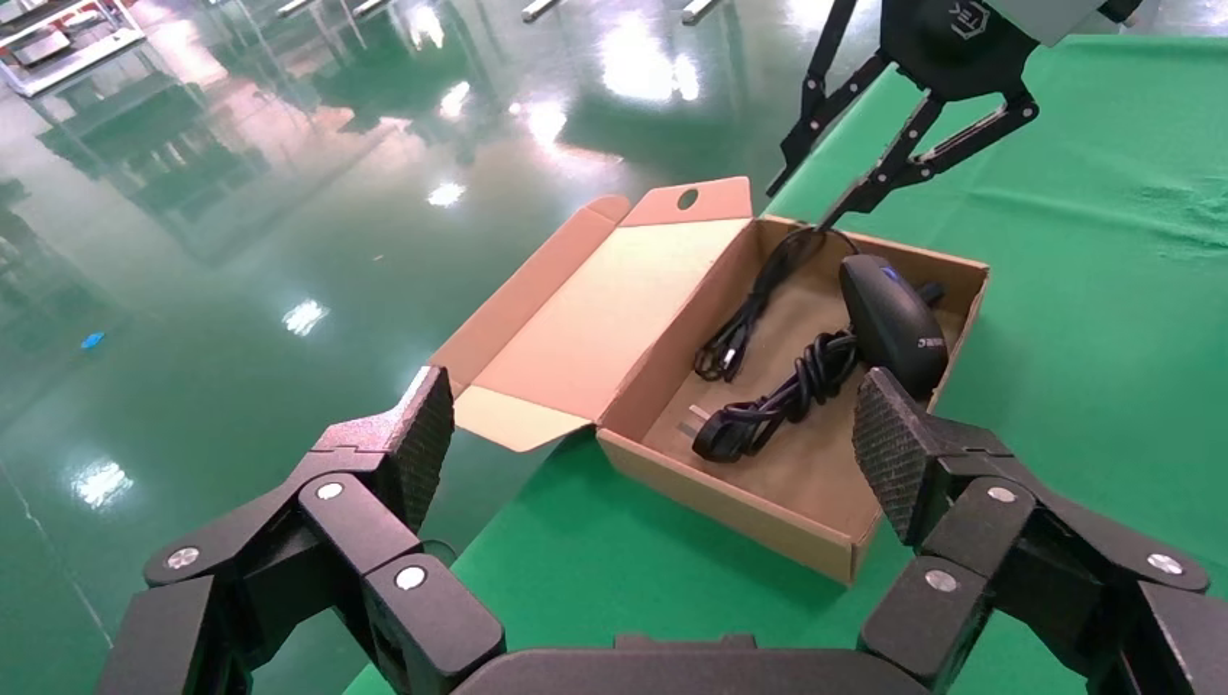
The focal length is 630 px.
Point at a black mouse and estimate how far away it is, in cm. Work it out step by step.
Position in the image: (889, 319)
Opposite edges: (857, 336), (931, 311)
Size in the image = √((931 - 857)² + (336 - 311)²) = 78 px
True size ≈ 4.9 cm
Depth = focal length × true size / size in the image = 630 × 4.9 / 78 = 39.6 cm
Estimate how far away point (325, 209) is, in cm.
235.8
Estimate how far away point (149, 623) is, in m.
0.080
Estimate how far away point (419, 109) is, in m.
2.778
